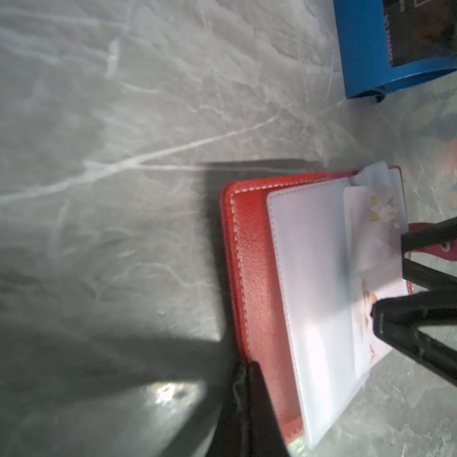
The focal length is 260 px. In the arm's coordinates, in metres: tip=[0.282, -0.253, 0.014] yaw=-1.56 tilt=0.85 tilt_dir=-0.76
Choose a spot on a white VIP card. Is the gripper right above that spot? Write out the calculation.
White VIP card: pixel (374, 211)
Going straight down, the gripper lands at: (246, 369)
Offset right in the image: about 0.078 m
Offset up in the image: about 0.063 m
Image right, in the arm's axes = (cos(yaw), sin(yaw)) = (cos(-1.56), sin(-1.56)) = (0.011, -1.000)
Image up, in the arm's axes = (-sin(yaw), cos(yaw)) = (1.000, 0.011)
Move = offset right * image right + offset up * image up = 0.078 * (0.011, -1.000) + 0.063 * (1.000, 0.011) = (0.064, -0.077) m
Goal = tip + move = (0.282, -0.253) + (0.064, -0.077) = (0.346, -0.330) m
Length of the move = sqrt(0.064^2 + (-0.077)^2) = 0.100 m
Lined up (within 0.02 m)? 0.100 >= 0.02, so no
